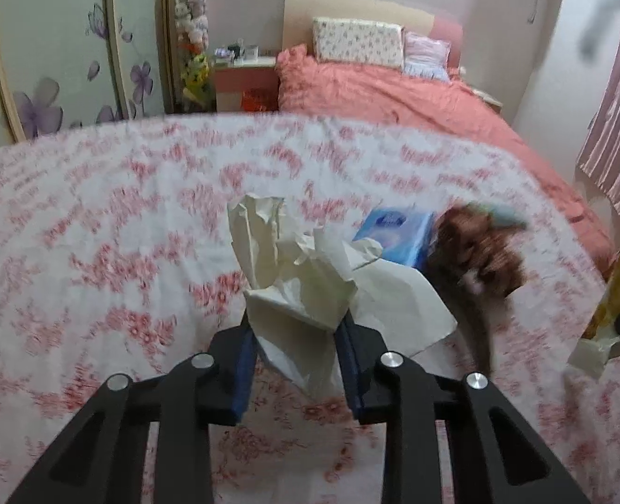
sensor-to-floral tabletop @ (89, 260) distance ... 7.0 in
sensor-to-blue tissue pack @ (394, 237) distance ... 7.3 in
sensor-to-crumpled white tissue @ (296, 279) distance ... 4.0 in
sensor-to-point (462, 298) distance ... 7.6 in
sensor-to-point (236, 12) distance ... 57.8 in
